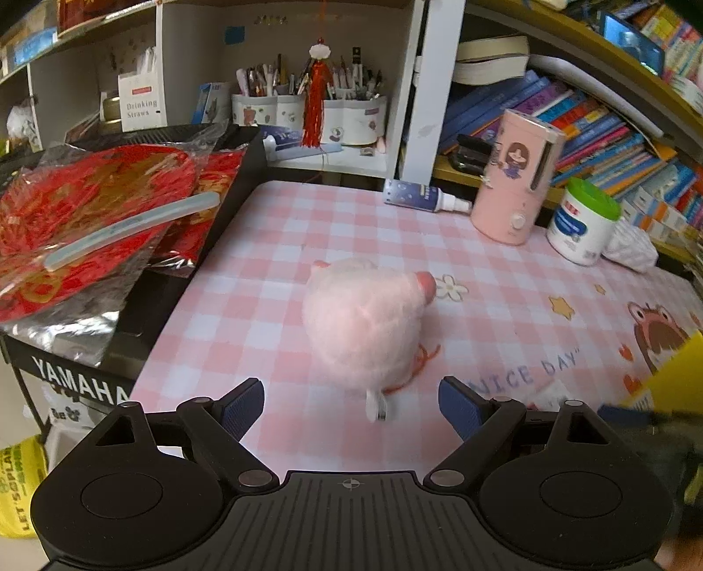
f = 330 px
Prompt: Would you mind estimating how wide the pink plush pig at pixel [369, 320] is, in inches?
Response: Looks like 2.9 in.

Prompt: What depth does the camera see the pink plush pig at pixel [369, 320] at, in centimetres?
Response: It's about 18.4 cm away.

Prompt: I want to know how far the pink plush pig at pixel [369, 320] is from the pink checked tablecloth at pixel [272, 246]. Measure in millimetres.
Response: About 197 mm, straight-line.

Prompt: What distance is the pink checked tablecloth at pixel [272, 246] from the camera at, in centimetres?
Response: 34.1 cm, roughly.

